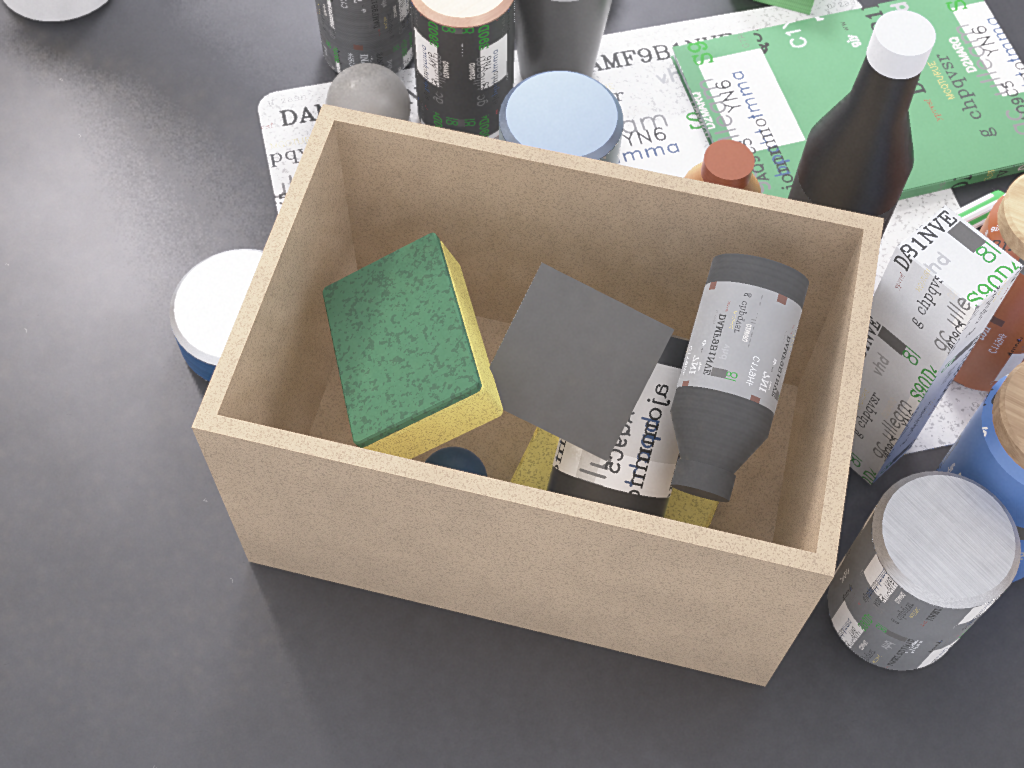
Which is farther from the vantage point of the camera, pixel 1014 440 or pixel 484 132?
pixel 484 132

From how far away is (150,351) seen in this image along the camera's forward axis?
2.768 feet

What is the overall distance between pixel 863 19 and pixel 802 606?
512 millimetres

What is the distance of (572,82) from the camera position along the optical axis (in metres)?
0.810

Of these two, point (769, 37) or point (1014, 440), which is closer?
point (1014, 440)

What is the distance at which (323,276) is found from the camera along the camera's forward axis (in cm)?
76.6

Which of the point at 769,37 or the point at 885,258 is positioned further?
the point at 769,37

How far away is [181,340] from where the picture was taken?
809 millimetres

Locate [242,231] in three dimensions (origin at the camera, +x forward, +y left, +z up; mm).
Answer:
(889, 177, 100)

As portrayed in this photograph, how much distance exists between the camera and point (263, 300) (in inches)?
26.13

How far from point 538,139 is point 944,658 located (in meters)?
0.374

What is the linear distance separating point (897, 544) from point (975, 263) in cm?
14.3

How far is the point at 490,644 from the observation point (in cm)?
75.6

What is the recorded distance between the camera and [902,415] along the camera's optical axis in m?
0.733

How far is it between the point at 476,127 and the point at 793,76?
0.229 m

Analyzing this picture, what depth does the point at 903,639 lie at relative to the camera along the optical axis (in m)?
0.707

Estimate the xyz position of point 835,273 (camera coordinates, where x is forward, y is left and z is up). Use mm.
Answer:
(726, -174, 59)
